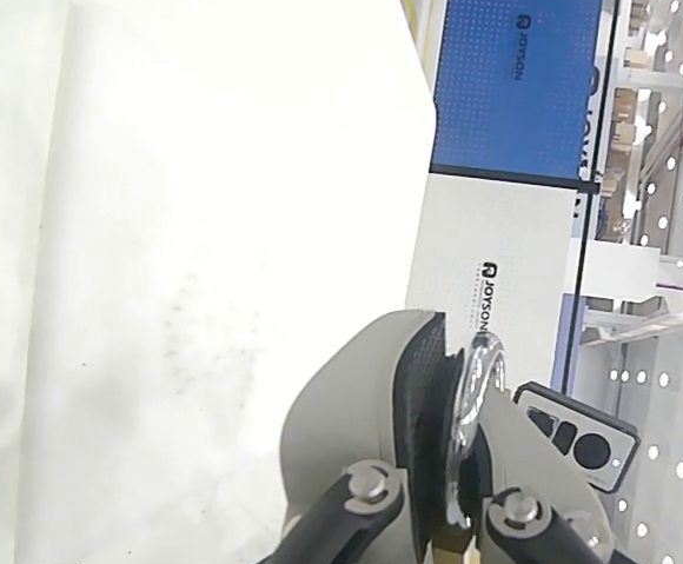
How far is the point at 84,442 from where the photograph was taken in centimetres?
23.7

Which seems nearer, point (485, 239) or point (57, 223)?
point (57, 223)

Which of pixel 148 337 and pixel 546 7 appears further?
pixel 546 7

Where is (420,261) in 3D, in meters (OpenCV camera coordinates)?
(0.520, -0.134, 3.734)

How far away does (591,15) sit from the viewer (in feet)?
11.643

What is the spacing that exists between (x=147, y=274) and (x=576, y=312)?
11.455 ft

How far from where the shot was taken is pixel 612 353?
6.322 metres

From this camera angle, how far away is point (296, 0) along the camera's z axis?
36.0 centimetres

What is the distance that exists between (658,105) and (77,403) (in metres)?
7.005

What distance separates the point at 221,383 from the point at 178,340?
0.055 metres

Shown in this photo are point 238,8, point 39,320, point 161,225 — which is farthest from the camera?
point 238,8

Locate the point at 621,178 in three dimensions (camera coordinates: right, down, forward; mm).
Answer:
(3110, -1206, 6062)

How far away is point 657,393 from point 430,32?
16.178 feet

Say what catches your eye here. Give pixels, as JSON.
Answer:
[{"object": "silver shackle", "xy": [477, 385]}]

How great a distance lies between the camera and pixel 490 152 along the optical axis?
366.8cm

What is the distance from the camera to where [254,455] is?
39.1 centimetres

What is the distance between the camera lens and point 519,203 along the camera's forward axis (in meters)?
3.573

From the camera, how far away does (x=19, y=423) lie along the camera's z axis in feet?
0.682
